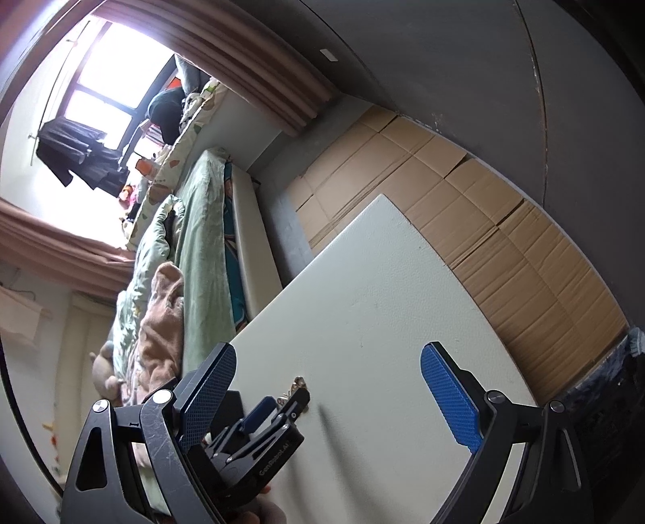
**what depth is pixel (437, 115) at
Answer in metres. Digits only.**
0.634

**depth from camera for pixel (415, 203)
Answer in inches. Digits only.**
29.5

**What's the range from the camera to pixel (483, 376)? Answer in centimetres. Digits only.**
14.4

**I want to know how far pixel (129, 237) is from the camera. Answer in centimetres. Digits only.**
156.7

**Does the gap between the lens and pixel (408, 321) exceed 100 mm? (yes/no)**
yes

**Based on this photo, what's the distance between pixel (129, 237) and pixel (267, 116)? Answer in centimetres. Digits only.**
147.0

